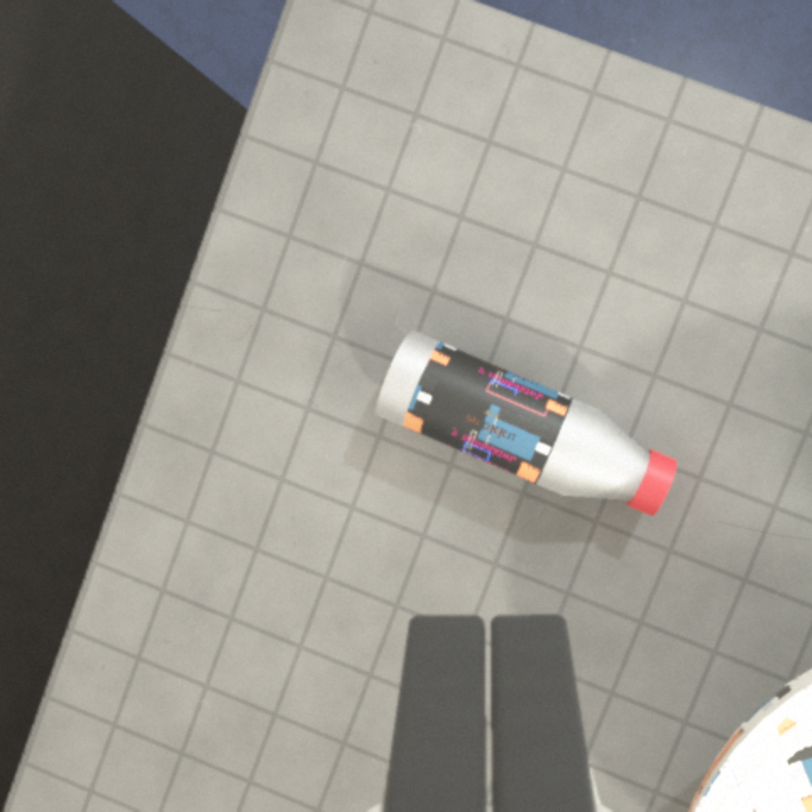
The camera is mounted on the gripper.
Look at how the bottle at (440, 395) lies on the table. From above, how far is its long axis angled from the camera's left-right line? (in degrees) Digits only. 23
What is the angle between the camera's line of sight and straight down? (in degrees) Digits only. 9
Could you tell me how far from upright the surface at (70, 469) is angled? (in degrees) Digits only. 0
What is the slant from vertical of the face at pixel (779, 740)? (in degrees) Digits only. 43
